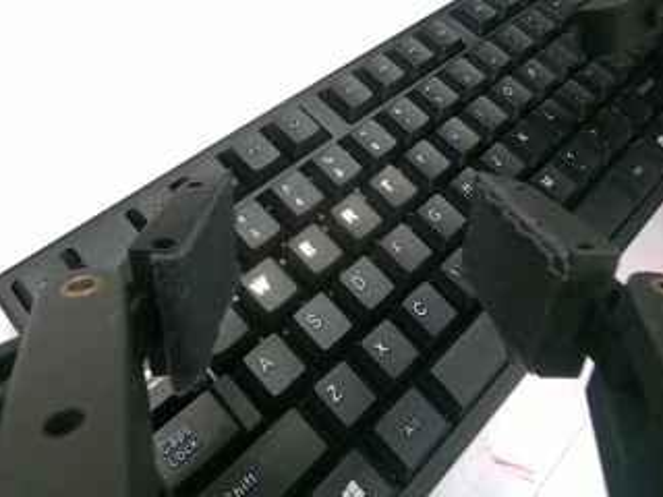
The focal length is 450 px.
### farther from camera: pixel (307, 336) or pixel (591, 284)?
pixel (307, 336)

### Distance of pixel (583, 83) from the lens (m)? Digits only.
0.199

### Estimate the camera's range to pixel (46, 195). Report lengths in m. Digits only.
0.159

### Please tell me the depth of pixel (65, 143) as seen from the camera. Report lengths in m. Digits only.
0.170

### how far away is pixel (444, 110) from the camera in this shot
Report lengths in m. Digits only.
0.178

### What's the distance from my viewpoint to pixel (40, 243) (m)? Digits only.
0.151

